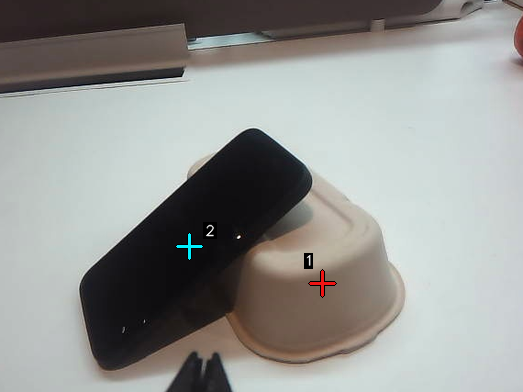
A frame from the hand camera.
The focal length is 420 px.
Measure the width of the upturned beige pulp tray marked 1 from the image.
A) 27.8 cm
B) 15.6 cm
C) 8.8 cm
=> C
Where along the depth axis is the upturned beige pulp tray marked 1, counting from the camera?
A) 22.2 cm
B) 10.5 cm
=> A
